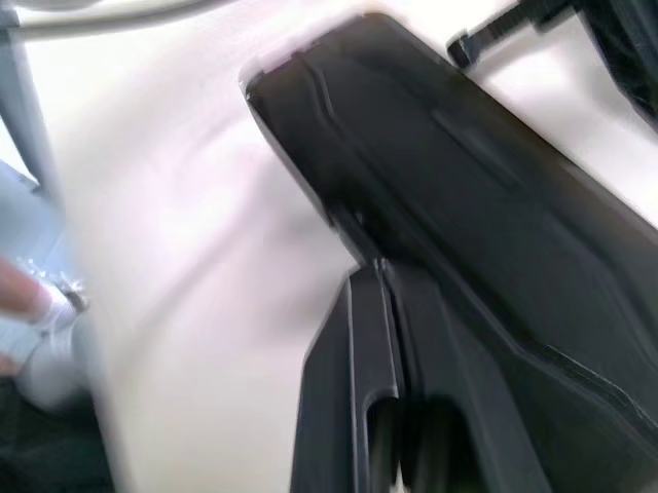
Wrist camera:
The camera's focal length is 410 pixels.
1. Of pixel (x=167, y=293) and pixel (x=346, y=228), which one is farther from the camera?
pixel (x=167, y=293)
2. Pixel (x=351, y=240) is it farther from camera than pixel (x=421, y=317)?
yes
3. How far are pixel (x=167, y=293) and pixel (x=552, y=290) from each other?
14.5 centimetres
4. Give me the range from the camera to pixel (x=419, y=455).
6.1 centimetres
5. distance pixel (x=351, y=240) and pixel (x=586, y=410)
6.6 centimetres
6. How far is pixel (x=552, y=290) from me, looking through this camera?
9.7 centimetres
